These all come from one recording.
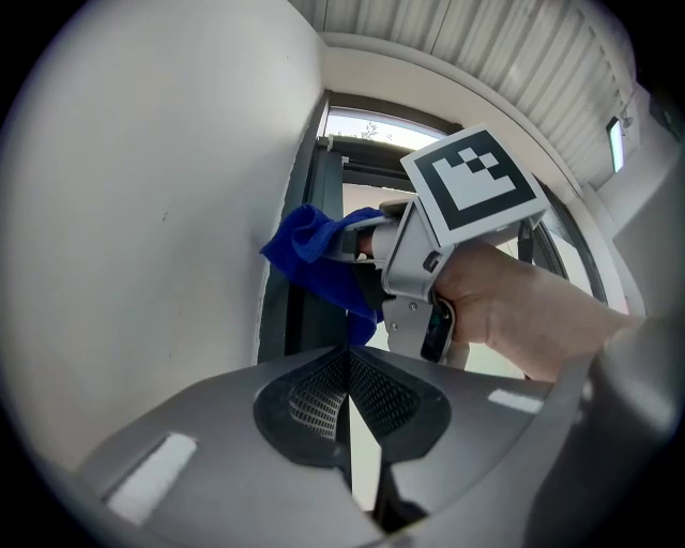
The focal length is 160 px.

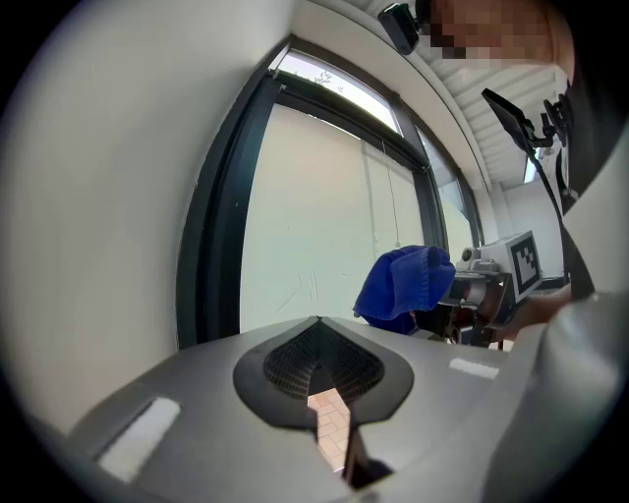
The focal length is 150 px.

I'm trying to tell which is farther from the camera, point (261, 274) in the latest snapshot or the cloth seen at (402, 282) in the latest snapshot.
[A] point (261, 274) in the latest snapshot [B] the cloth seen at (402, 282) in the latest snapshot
[A] point (261, 274) in the latest snapshot
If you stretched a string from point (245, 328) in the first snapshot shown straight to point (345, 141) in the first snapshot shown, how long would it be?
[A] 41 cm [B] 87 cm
[A] 41 cm
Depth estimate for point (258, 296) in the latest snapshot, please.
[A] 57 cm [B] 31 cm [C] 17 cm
[B] 31 cm
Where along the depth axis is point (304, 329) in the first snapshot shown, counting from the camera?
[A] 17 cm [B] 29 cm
[A] 17 cm
